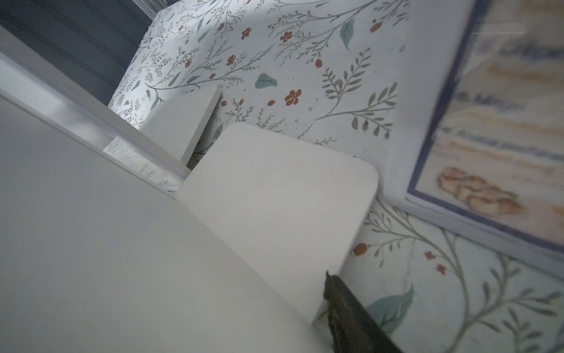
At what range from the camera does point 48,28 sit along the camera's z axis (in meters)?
0.399

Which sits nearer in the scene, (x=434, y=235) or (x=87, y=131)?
(x=434, y=235)

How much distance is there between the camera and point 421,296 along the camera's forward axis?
99mm

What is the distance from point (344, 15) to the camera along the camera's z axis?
183 mm

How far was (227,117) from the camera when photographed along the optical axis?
0.221 m

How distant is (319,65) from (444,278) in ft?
0.545

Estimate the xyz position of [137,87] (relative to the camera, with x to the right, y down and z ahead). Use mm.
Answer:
(-274, -161, 399)

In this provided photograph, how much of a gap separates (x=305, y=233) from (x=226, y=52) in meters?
0.246

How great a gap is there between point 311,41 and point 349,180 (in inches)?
5.40

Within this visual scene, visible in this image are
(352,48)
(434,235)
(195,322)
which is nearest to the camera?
(195,322)

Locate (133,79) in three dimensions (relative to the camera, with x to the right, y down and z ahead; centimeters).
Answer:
(-30.4, -19.0, 43.0)

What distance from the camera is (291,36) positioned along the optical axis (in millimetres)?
211

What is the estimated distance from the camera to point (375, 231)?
11.7 cm

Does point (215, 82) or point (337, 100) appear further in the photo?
point (215, 82)

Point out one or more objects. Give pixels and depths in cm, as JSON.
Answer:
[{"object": "white back support", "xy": [275, 199], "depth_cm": 16.0}]

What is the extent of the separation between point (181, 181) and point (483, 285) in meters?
0.220

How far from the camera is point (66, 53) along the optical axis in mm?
425

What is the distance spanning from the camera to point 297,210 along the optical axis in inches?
5.78
